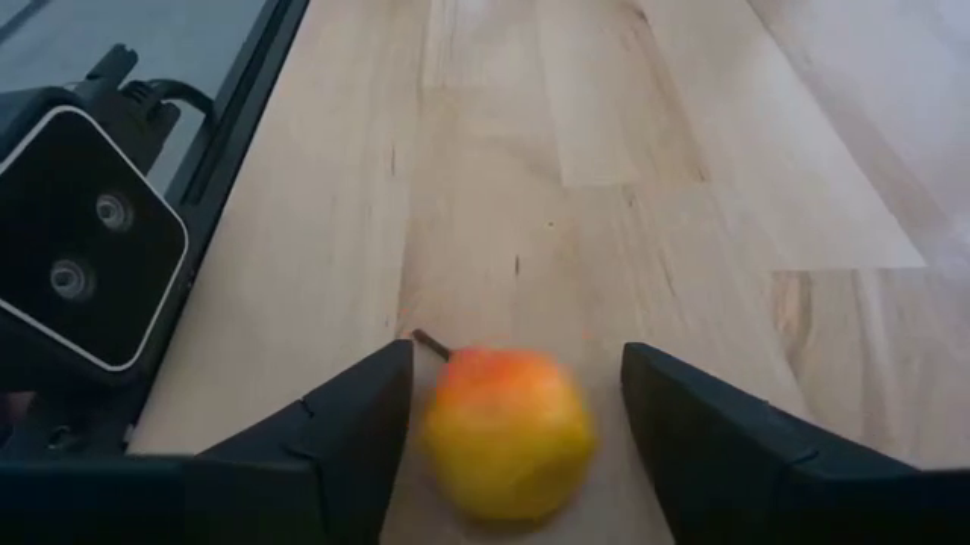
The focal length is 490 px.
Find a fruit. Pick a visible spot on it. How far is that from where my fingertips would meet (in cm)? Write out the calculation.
Where the fingertips would meet: pixel (528, 358), depth ≈ 10.9 cm
Fruit: pixel (510, 441), depth ≈ 8.6 cm
Ahead = object depth - fingertip depth = 8.6 - 10.9 = -2.3 cm
Right of the fingertips ≈ -0.5 cm
Down from the fingertips ≈ 1.1 cm
Distance = √(ahead² + right² + down²) = √((-2.3)² + (-0.5)² + 1.1²) = 2.6 cm
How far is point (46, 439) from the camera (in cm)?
9.5
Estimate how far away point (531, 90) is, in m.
0.179
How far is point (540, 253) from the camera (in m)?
0.134
